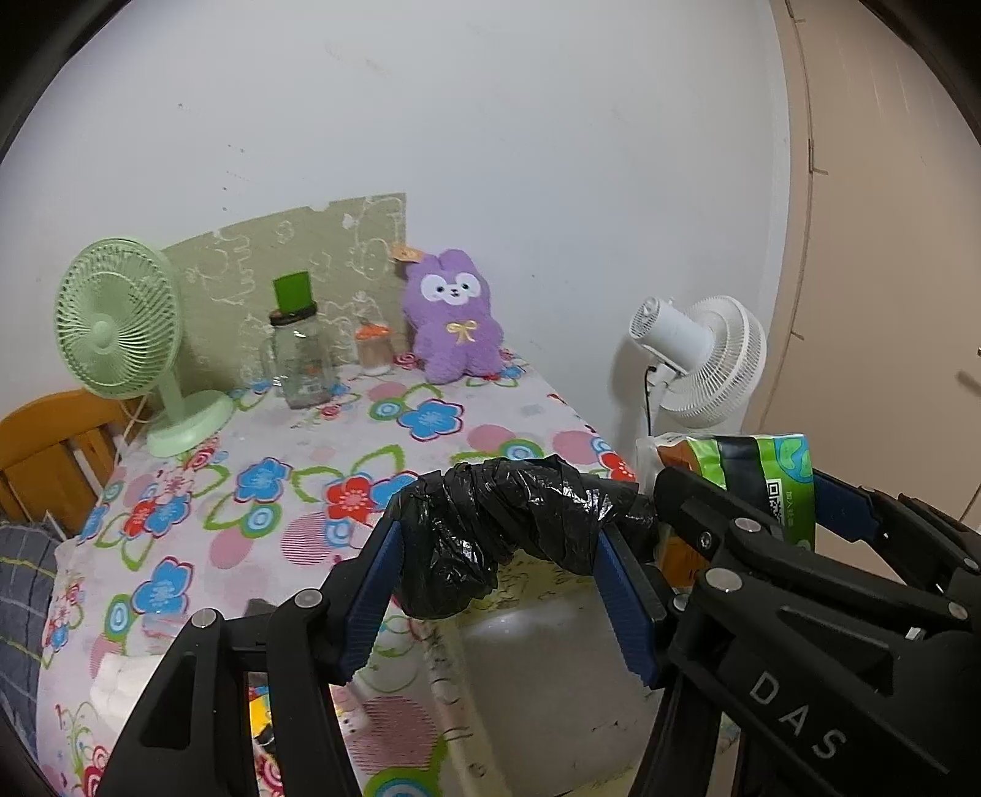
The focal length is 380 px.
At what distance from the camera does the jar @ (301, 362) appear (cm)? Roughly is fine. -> Approximately 46cm.
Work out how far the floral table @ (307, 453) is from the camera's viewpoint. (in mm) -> It's about 405mm away.
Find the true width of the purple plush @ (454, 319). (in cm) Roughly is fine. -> Just about 12cm.
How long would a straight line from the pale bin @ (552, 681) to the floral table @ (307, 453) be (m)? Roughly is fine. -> roughly 0.35m
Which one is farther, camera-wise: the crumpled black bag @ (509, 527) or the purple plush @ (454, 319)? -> The purple plush is further.
